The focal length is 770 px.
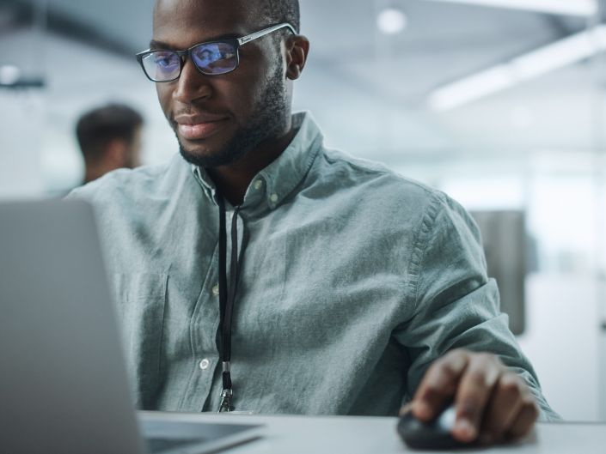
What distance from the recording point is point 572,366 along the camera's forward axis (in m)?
3.76

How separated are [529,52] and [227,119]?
2582 mm

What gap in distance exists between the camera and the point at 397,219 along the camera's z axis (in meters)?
1.24

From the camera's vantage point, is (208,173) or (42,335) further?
(208,173)

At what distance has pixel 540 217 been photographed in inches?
142

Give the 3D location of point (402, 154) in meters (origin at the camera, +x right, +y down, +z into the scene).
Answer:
(0.48, -0.35, 3.69)

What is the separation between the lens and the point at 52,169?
3971 mm

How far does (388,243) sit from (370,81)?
2.60 m

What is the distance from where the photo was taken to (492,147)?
12.1 ft

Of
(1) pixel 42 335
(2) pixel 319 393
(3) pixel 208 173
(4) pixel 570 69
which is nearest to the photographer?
(1) pixel 42 335

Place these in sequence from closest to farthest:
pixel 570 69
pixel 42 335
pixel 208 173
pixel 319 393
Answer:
pixel 42 335
pixel 319 393
pixel 208 173
pixel 570 69

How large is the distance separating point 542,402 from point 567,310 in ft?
9.57

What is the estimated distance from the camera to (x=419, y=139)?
3712 millimetres

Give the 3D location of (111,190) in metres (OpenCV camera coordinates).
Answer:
(-0.35, -0.07, 1.42)

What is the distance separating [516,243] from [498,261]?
81 millimetres

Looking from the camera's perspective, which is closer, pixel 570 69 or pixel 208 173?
pixel 208 173

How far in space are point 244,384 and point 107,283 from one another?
697mm

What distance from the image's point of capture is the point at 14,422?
534 millimetres

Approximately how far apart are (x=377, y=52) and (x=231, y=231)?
2.63 metres

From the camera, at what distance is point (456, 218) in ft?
4.30

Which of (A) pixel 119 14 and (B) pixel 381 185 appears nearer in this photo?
(B) pixel 381 185

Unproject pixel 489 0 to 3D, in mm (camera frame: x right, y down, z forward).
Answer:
(865, -1052, 3508)

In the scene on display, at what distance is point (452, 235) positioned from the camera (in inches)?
49.1
